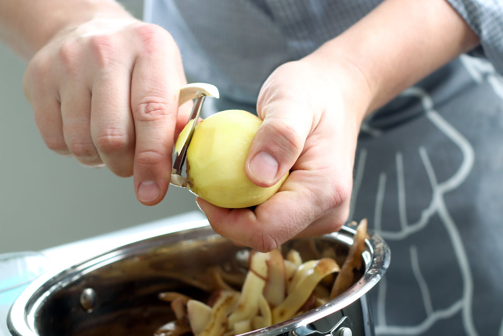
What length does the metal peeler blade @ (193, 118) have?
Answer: 6.0 cm.
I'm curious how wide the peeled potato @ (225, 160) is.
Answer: 5.5 cm.
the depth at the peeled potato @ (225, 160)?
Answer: 38.3 cm.
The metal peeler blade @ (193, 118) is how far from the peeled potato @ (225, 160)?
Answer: 4.1 cm.
